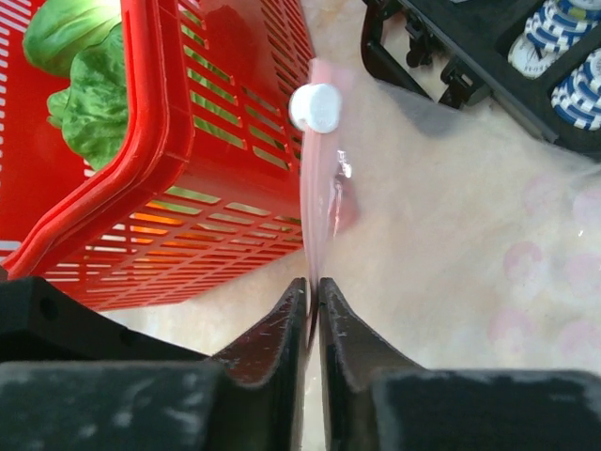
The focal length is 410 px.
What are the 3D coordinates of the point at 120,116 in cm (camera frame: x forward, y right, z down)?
(25.4, -10.9, -6.6)

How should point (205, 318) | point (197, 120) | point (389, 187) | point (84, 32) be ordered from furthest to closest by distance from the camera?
point (205, 318) > point (84, 32) > point (389, 187) > point (197, 120)

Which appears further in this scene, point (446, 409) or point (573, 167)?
point (573, 167)

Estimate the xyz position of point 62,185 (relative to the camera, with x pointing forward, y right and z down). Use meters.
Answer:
(0.438, -0.249, -0.042)

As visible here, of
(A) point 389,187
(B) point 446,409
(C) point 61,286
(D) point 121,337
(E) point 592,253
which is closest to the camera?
(B) point 446,409

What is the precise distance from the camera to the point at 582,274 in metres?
0.26

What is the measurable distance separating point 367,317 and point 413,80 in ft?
0.68

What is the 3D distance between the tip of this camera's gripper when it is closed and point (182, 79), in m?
0.11

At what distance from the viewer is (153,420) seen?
31mm

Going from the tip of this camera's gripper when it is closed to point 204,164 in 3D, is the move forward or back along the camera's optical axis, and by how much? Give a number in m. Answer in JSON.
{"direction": "forward", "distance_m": 0.043}

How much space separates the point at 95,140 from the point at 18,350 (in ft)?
0.54

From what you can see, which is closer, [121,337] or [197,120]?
[121,337]

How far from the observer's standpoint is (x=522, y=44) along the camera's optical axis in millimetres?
268

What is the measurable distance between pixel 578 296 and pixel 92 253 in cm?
31.2

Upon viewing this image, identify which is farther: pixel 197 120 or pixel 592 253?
pixel 592 253

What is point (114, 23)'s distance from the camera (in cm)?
38.8

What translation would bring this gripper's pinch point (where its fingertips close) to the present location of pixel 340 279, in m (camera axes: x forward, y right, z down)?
(0.222, 0.032, 0.028)

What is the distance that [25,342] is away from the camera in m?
0.12

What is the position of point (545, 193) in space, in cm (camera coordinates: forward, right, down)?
(28.2, 17.7, -2.3)

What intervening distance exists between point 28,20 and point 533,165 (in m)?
0.56

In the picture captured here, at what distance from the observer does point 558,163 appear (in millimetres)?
280

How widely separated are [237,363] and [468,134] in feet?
1.00

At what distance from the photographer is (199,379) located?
0.108 ft

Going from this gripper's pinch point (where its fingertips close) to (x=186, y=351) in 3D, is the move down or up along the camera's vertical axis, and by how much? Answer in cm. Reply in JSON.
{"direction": "down", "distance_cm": 3.0}

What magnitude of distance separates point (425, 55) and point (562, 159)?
0.438 ft

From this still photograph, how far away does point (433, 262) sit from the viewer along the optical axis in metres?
0.32

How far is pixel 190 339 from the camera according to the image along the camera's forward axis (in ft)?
1.56
